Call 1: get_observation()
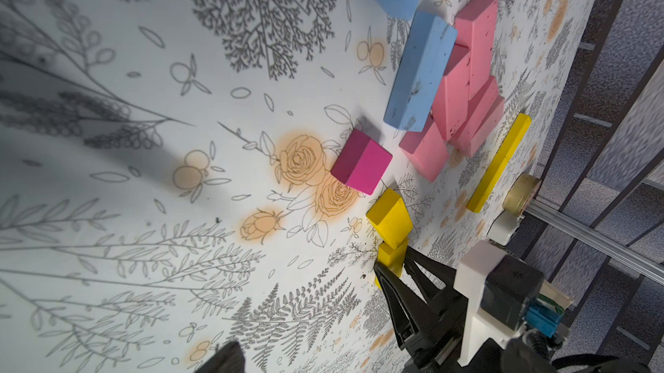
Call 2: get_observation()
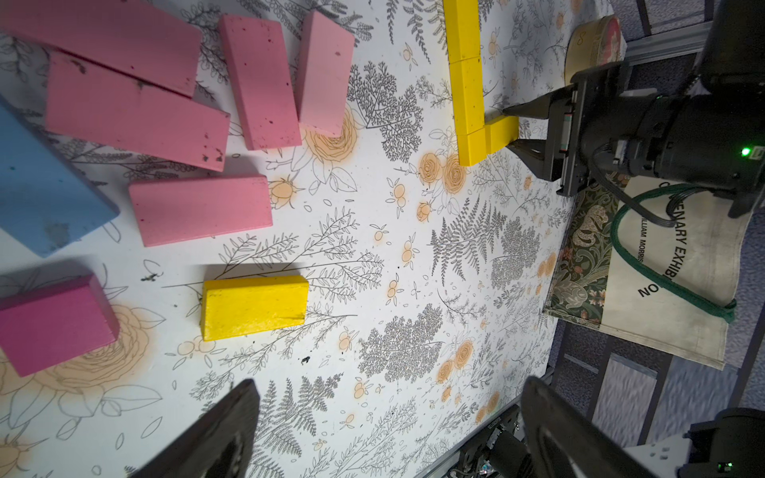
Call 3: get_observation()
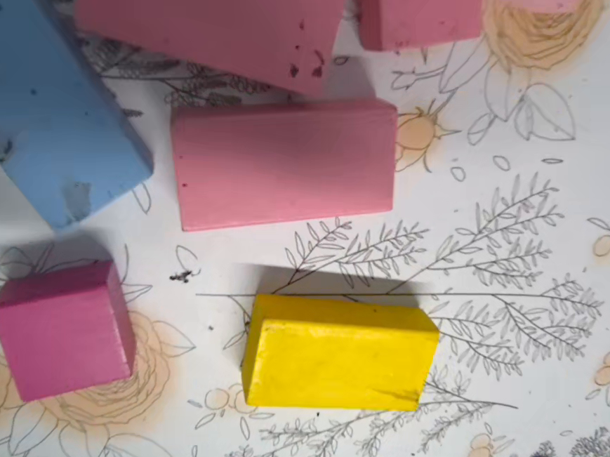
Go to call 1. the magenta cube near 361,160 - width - 1.2 inches
